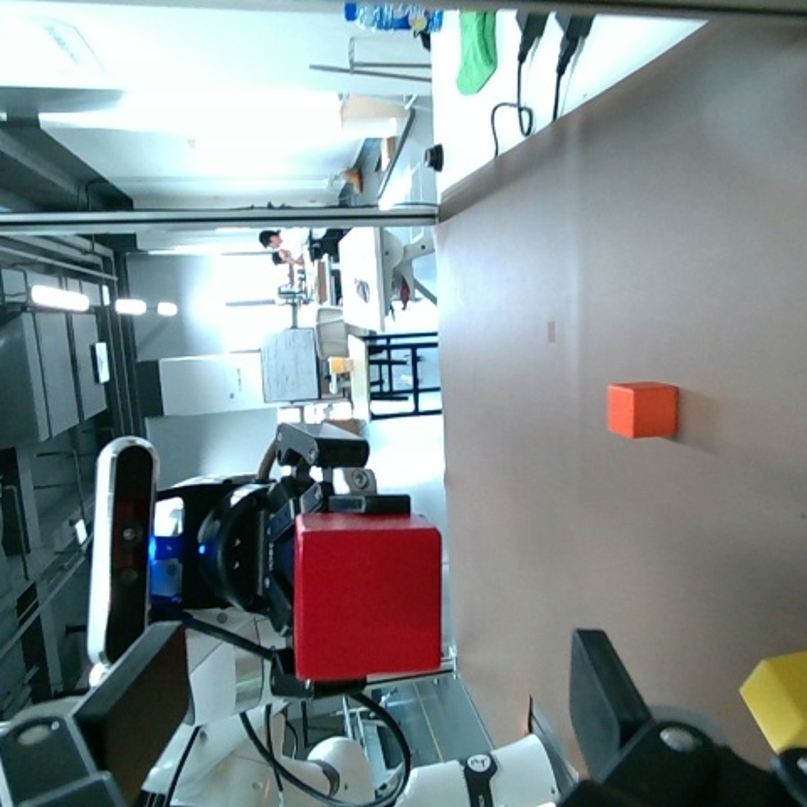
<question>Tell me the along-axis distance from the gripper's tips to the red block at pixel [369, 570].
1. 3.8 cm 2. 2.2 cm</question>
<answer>1. 3.8 cm</answer>
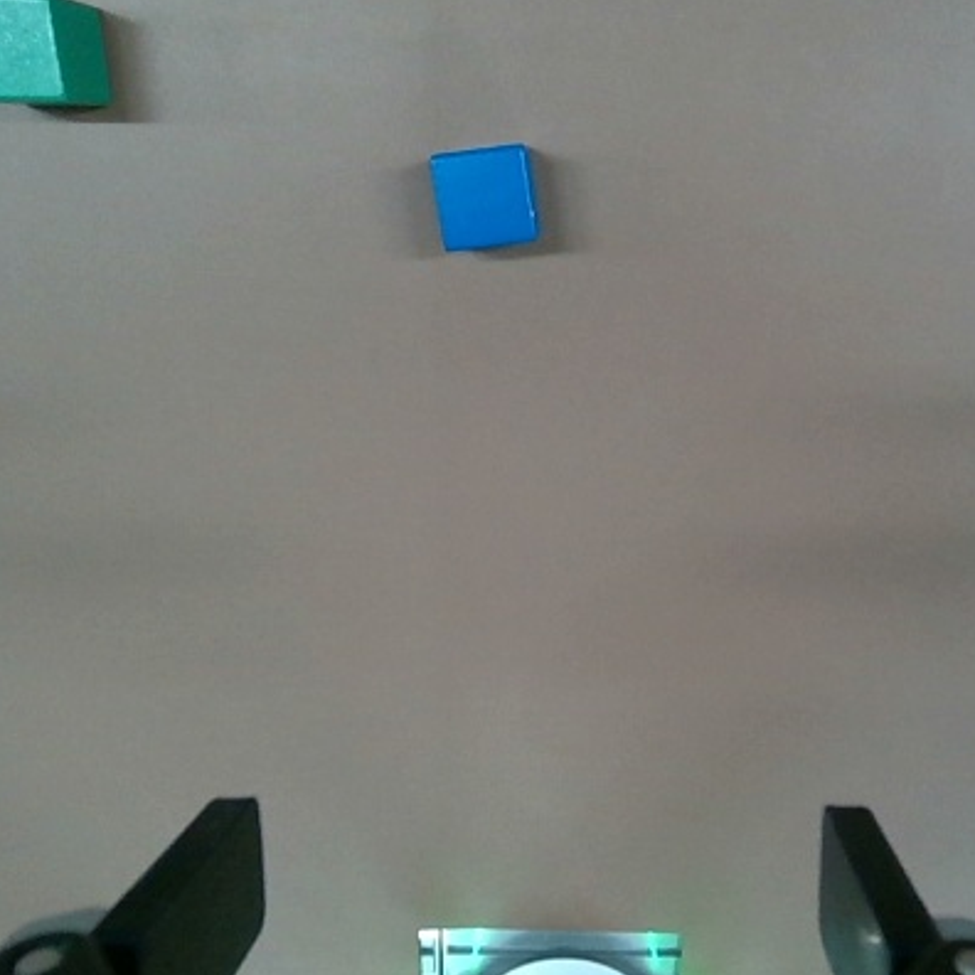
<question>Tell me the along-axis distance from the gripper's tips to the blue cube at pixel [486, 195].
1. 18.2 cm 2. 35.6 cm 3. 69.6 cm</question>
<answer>2. 35.6 cm</answer>
